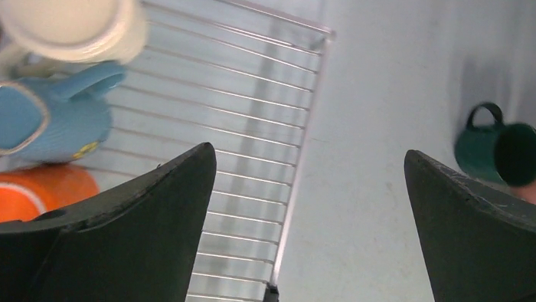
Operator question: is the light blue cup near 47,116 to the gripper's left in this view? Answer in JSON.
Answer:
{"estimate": true}
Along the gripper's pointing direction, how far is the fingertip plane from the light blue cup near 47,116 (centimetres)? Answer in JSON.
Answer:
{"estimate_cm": 8}
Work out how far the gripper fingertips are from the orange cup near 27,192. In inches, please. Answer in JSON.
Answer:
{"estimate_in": 10}
